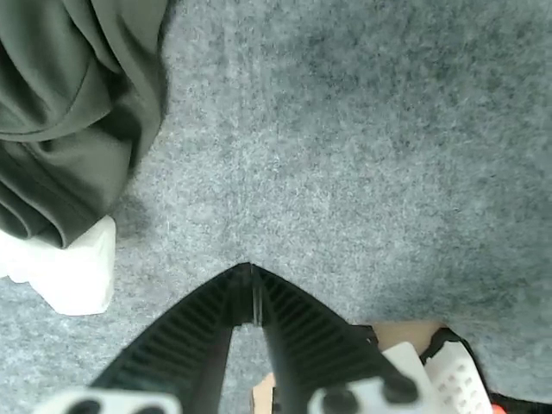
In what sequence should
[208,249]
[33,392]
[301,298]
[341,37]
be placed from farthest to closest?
1. [33,392]
2. [208,249]
3. [341,37]
4. [301,298]

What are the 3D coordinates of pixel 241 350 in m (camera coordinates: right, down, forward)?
(-0.021, 0.088, 0.240)

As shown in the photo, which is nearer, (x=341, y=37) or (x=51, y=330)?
(x=341, y=37)

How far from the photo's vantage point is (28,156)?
0.17m

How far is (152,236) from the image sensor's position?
0.21 metres

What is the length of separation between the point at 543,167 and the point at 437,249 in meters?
0.07

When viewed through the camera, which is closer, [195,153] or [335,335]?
[335,335]

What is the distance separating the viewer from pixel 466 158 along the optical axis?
19.7 cm

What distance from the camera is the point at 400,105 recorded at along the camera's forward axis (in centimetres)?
18.7

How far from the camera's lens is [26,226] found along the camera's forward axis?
15.9 centimetres

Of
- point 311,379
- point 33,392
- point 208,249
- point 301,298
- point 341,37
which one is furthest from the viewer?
point 33,392

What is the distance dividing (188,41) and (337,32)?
67 mm

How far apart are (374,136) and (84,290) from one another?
0.500 ft

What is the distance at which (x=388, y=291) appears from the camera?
22.1 cm

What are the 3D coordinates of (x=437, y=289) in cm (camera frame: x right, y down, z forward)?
(9.1, 4.6, 21.9)

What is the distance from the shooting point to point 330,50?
6.97 inches

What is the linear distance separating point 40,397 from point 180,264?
13.9 cm

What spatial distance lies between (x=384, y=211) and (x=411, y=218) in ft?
0.05

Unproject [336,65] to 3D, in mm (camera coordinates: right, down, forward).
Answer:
(29, -65, 180)

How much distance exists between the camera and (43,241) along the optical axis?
0.550 ft

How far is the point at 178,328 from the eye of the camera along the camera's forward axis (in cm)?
9.8

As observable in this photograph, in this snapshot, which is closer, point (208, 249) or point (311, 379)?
point (311, 379)

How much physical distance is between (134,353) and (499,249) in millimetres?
197
